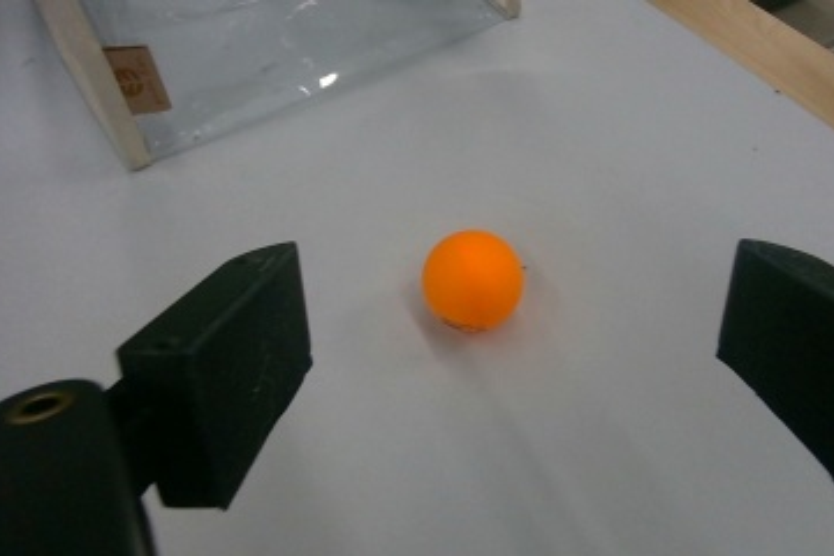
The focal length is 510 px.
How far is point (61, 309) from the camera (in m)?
0.211
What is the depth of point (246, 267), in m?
0.087
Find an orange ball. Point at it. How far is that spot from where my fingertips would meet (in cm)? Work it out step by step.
Where the fingertips would meet: at (518, 307), depth ≈ 11.2 cm
Orange ball: at (473, 269), depth ≈ 18.6 cm
Ahead = object depth - fingertip depth = 18.6 - 11.2 = 7.4 cm
Right of the fingertips ≈ -1.1 cm
Down from the fingertips ≈ -0.9 cm
Distance = sqrt(ahead^2 + right^2 + down^2) = sqrt(7.4^2 + (-1.1)^2 + (-0.9)^2) = 7.5 cm
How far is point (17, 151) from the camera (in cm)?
25.9
